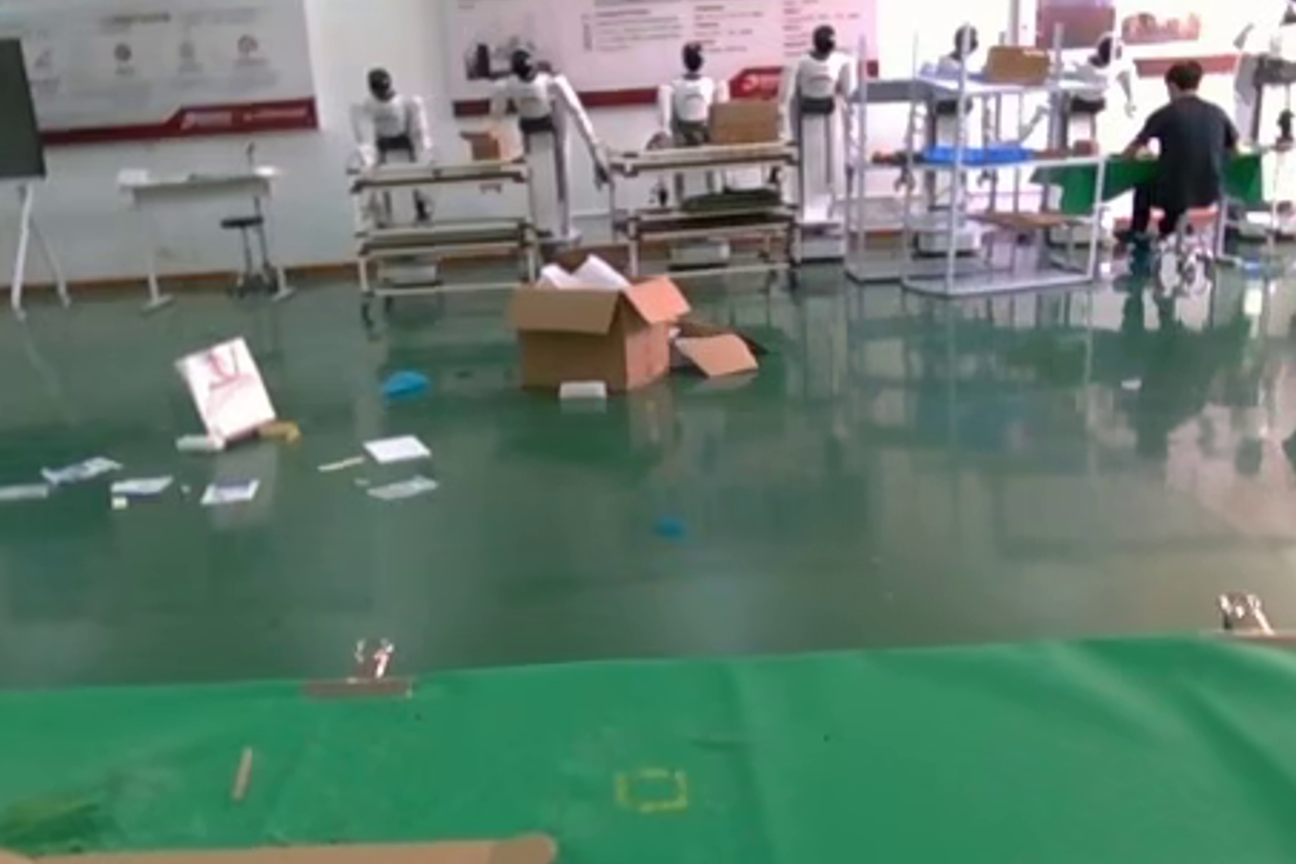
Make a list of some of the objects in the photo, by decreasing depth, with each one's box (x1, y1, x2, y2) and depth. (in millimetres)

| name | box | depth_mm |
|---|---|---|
| white humanoid robot | [778, 23, 858, 257] | 6494 |
| white humanoid robot | [658, 43, 727, 200] | 6494 |
| white humanoid robot | [489, 49, 609, 243] | 6435 |
| white humanoid robot | [352, 69, 435, 226] | 6351 |
| white desk | [117, 166, 280, 312] | 6311 |
| flattened cardboard box | [509, 278, 689, 392] | 4264 |

